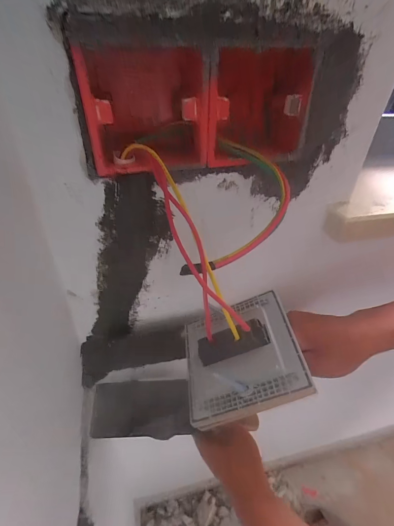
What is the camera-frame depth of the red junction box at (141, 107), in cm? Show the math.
Edges: (79, 93), (208, 93)
Actual span parallel to the image plane ~ 10.0 cm
Span in pixels = 208 - 79 = 129 px
Focal length ~ 280 px
Distance from the camera = focal length * actual span / span in pixels = 280 * 10.0 / 129 = 21.7 cm
